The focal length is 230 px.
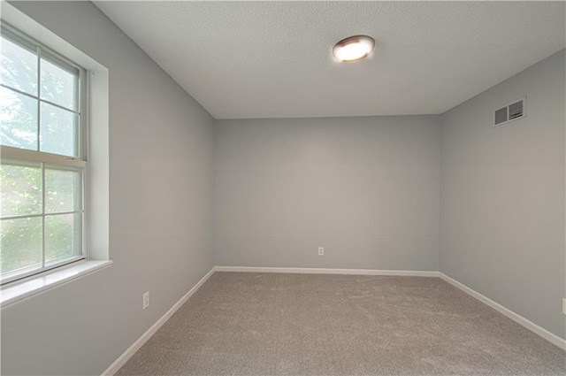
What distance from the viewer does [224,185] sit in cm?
364

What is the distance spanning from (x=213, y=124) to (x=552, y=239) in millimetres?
4022

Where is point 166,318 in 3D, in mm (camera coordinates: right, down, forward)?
(-1124, 1257, 2201)

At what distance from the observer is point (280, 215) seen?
3590 mm

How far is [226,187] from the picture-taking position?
3633 mm

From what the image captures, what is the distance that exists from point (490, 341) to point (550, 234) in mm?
1039

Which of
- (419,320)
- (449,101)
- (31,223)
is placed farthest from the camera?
(449,101)

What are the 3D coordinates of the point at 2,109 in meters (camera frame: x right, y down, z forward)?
(-1.33, -0.37, 1.08)

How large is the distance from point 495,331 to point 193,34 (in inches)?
140

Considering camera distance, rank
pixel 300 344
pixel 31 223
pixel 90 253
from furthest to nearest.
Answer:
pixel 300 344, pixel 90 253, pixel 31 223

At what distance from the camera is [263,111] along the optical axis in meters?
3.27

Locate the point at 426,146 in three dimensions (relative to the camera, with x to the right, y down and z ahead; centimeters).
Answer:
(216, -62, 342)

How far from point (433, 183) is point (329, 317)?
2519mm

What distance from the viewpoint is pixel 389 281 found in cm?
318

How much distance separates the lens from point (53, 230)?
1322mm

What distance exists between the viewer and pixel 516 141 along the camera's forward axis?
2219 mm

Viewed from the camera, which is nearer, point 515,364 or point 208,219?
point 515,364

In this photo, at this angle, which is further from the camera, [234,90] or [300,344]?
[234,90]

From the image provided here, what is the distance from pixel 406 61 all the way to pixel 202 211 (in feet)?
9.30

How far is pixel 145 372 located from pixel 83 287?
76 cm

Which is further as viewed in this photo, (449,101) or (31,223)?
(449,101)

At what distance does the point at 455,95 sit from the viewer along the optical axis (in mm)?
2740

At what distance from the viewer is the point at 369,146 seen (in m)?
3.48
